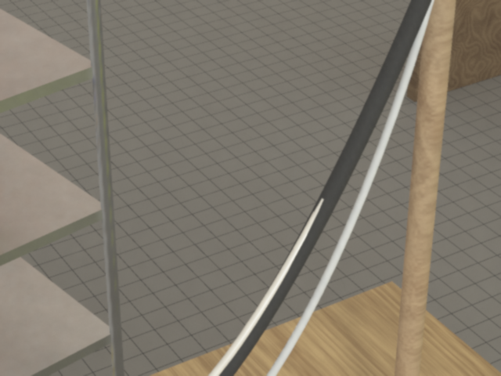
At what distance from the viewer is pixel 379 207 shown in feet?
9.249

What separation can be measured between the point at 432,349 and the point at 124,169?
6.303 feet

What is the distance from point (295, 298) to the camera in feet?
8.334

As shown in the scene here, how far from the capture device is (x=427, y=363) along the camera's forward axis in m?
1.077

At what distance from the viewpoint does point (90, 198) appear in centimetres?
167.9

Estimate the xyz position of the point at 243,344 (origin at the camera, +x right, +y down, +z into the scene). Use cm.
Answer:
(-0.4, 9.2, 75.2)

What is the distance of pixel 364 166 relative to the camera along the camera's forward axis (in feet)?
9.734

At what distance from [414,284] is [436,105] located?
0.446 feet

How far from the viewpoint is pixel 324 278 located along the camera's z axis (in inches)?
30.92

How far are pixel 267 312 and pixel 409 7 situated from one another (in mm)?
196

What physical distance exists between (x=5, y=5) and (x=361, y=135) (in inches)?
122.52

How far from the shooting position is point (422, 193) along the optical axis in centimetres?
81.4

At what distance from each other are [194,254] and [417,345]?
5.902 ft

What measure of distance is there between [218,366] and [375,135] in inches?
93.36

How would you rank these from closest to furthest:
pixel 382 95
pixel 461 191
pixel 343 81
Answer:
pixel 382 95, pixel 461 191, pixel 343 81

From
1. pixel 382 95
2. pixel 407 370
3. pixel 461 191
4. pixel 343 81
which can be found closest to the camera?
pixel 382 95

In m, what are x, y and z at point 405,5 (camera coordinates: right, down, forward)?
(0.450, -0.532, 3.730)

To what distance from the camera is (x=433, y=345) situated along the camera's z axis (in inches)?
43.14

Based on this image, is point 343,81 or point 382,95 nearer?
point 382,95

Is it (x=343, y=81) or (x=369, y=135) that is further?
(x=343, y=81)

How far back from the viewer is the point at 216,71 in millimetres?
3368

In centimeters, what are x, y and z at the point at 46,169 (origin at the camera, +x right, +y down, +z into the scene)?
(-27.7, -2.5, 174.0)

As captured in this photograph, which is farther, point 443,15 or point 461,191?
point 461,191
